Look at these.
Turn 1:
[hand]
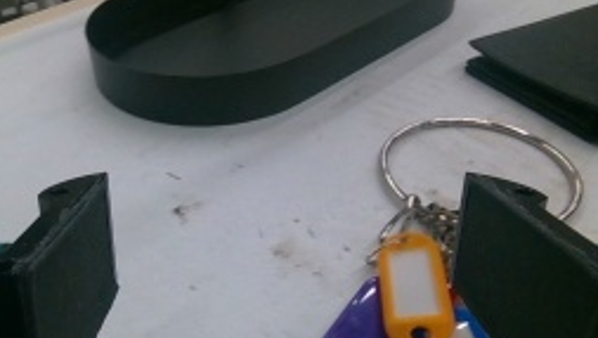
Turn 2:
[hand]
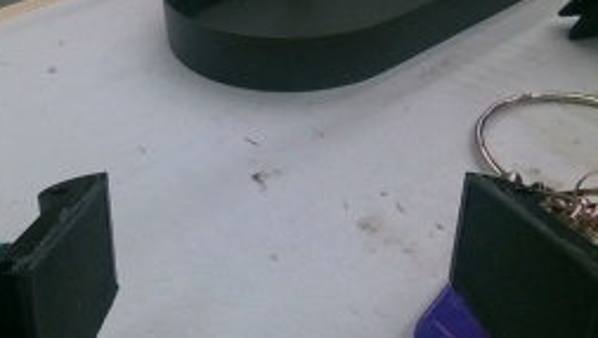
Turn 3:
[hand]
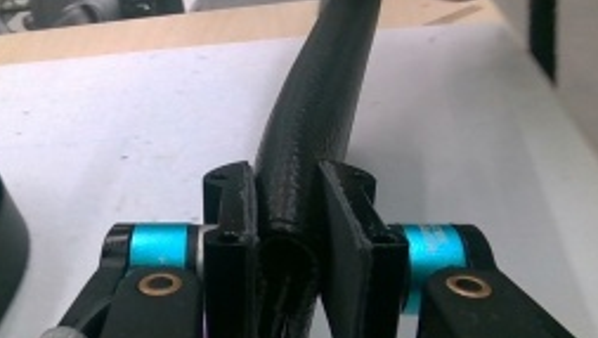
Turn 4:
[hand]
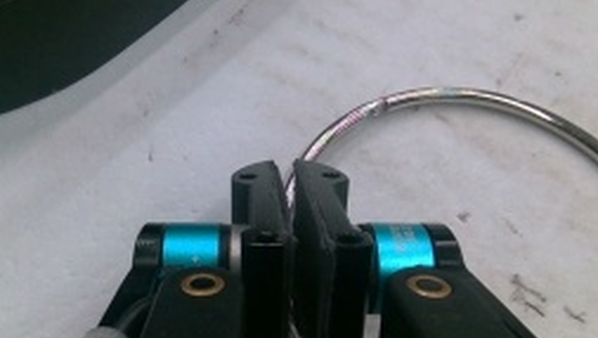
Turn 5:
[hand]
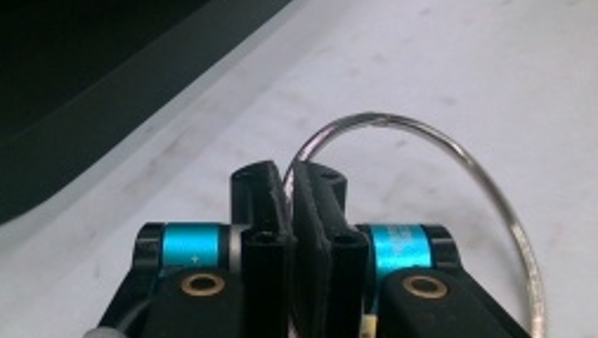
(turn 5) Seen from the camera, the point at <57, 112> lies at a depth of 137 millimetres.
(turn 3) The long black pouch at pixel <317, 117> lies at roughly 129 millimetres from the camera.
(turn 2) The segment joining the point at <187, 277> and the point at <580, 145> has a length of 178 millimetres.
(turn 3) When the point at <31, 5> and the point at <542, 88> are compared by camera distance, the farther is the point at <31, 5>.
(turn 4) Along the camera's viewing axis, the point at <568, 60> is 151 millimetres out.
